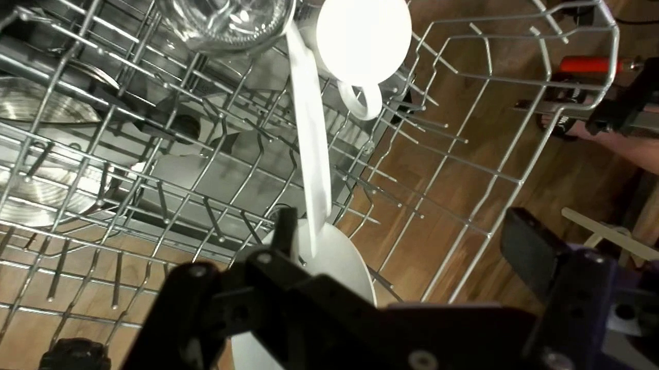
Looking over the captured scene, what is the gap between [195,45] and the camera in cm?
20.7

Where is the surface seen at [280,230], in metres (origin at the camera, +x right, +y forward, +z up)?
(-0.019, 0.140, -0.017)

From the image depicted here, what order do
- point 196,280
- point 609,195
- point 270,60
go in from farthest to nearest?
1. point 609,195
2. point 270,60
3. point 196,280

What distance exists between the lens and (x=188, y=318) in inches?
3.54

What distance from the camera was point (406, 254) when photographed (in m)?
1.376

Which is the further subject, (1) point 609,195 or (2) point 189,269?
(1) point 609,195

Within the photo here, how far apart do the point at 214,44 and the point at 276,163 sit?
0.702 ft

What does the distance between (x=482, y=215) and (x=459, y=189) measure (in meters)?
0.192

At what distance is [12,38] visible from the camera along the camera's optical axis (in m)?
0.276

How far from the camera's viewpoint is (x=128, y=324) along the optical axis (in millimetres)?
401

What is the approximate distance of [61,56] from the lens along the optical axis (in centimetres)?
29.7

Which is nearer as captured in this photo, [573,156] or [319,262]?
[319,262]

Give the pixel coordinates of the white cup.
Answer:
[362,38]

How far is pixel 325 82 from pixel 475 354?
0.376 metres

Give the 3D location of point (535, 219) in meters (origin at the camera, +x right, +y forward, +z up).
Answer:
(0.078, 0.145, -0.013)

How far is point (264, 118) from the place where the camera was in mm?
393

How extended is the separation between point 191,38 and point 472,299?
1668 millimetres

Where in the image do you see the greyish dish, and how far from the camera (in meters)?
(340, 257), 0.341 meters

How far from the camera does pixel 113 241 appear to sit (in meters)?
0.959
